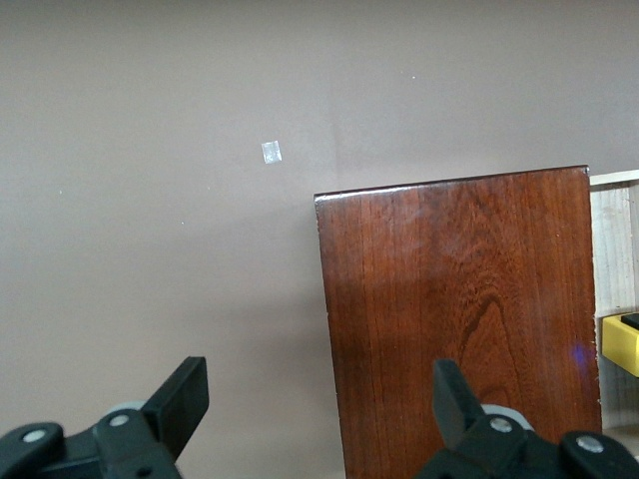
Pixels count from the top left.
Q1. Give an estimate of the distance between pixel [54, 51] and pixel [422, 169]. I need it in centimeters.
A1. ~54.6cm

Q2. the depth at pixel [422, 169]? I need it in centimeters.
A2. ~55.6cm

Q3. How far does the camera sit from pixel [569, 347]? I need it in centimeters.
A3. ~36.8cm

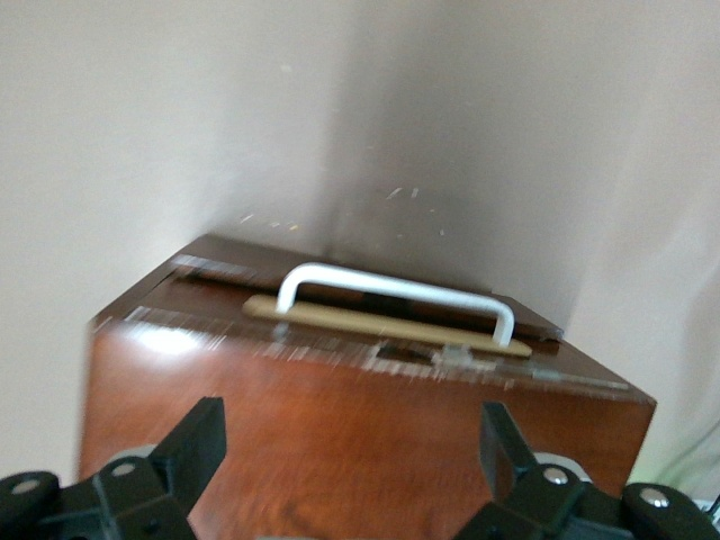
Q4. Give an estimate of the distance between pixel [285, 30] and pixel [0, 173]. I need it in centimeters.
A4. ~27.7cm

Q5. the depth at pixel [302, 277]? I need it in centimeters.
A5. ~27.8cm

Q6. How far does the camera sit from pixel [216, 172]? I need it in centimeters.
A6. ~40.2cm

